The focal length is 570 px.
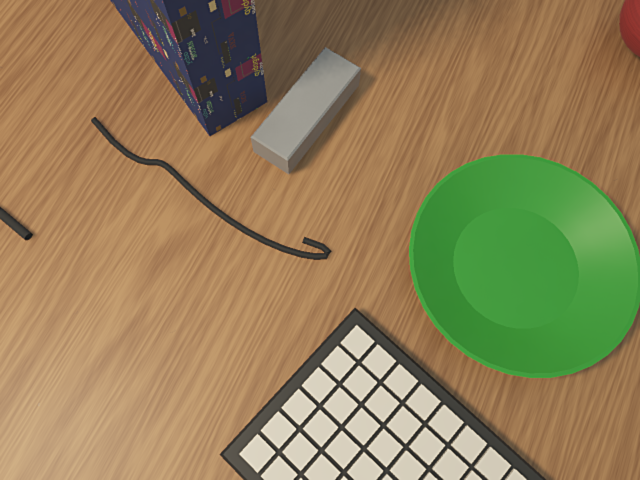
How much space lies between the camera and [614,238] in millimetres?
406

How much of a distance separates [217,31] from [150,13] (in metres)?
0.046

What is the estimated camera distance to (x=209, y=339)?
1.299 ft

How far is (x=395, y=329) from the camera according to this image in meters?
0.400

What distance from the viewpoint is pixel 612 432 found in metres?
0.380

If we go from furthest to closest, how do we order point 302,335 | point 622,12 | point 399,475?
1. point 622,12
2. point 302,335
3. point 399,475

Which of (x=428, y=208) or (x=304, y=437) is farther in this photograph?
(x=428, y=208)

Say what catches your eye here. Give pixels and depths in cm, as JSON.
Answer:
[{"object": "plate", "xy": [525, 266], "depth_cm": 41.2}]

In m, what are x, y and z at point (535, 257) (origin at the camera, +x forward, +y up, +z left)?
(0.414, -0.013, -0.157)

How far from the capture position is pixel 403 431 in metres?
0.362

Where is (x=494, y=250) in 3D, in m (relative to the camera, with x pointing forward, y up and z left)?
(0.416, -0.008, -0.128)

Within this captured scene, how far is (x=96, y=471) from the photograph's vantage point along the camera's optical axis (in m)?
0.368

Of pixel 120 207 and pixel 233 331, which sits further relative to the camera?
pixel 120 207

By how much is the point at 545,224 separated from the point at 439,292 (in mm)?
101

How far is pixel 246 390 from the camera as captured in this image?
38.5 centimetres

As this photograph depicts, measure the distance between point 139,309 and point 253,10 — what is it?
21.6 cm

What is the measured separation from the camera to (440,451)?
1.187 ft

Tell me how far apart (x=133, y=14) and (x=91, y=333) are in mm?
234
